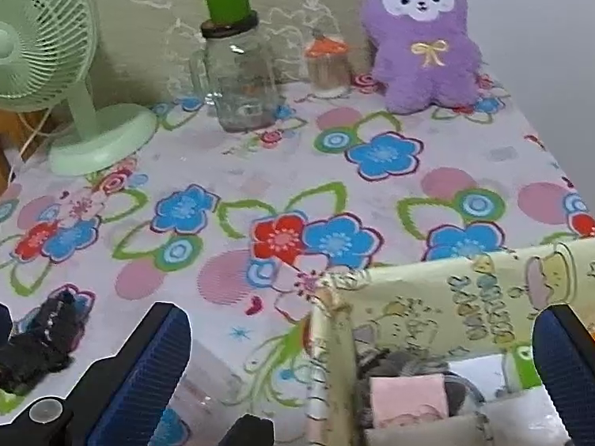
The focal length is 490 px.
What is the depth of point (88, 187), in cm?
53.5
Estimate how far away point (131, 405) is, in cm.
7.7
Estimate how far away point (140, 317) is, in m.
0.362
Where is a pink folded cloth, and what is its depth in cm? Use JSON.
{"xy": [407, 398], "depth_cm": 23.3}
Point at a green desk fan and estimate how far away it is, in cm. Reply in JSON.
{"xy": [17, 35], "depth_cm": 40.8}
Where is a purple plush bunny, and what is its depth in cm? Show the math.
Location: (423, 32)
Edges: (367, 34), (467, 23)
Span in the image = √((467 - 367)² + (34 - 23)²) = 101 px
Real span ≈ 12.8 cm
Distance = focal length · real span / span in the image = 490 · 12.8 / 101 = 62.1 cm
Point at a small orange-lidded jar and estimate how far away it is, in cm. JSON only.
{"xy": [327, 68], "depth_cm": 62.6}
